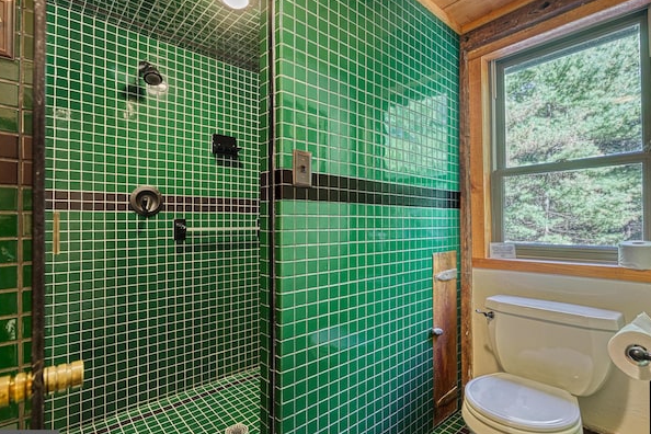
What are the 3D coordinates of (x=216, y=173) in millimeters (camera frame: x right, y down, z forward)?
(-807, -321, 2308)

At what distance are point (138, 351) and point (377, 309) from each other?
156 centimetres

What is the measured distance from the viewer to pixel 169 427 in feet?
5.73

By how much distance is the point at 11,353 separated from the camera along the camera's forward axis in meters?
0.58

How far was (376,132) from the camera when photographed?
143 centimetres

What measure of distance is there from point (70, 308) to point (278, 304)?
141 cm

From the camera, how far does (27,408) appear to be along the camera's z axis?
59cm

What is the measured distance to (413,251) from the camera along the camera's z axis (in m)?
1.62

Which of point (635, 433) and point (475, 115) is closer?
point (635, 433)

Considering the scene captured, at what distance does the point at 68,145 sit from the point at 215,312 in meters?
1.37

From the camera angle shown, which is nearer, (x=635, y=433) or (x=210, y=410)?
(x=635, y=433)

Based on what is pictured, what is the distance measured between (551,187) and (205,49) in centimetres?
240

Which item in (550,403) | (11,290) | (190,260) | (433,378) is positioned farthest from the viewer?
(190,260)

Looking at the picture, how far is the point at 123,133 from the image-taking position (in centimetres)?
191

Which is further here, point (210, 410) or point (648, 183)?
point (210, 410)

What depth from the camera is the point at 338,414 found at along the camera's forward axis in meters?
1.25

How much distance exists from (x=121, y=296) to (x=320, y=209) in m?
1.48

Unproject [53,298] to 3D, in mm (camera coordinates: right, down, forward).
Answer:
(-1460, 440, 1685)

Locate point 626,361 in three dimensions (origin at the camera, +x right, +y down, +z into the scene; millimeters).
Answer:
(994, 476, 973)

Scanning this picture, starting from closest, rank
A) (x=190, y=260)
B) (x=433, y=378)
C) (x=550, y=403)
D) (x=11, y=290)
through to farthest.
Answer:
(x=11, y=290), (x=550, y=403), (x=433, y=378), (x=190, y=260)

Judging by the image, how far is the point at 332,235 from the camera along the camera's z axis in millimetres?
1252

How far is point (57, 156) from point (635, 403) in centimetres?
312

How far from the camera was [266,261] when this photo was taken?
1.13 meters
